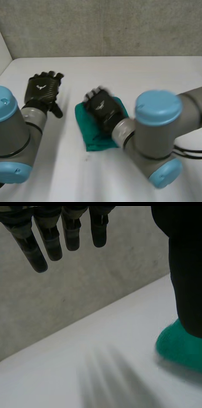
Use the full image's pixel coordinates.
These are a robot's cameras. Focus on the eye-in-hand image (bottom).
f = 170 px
Prompt: What's the depth of the surface at [139, 241] in this frame (millimeters)? Number only.
Response: 679

Prompt: In this picture, how far from the camera is the surface at [84, 323] (millimeters)? Number only.
Response: 620

Prompt: What depth would a depth sensor at the camera report for the surface at [111, 296] (millimeters)? Number only.
Response: 698

Prompt: If I'm looking through this camera, how far away is the surface at [90, 230] (millimeters)? Number only.
Response: 632

Prompt: Camera distance of the surface at [24, 322] (millimeters)? Number only.
Response: 643

Prompt: How far away does the surface at [80, 287] sit from the point where this was shot (millimeters)? Number only.
Response: 664

Prompt: how far is it the surface at [90, 230] to the surface at [139, 241]
Use millimeters. Number only.
Response: 205

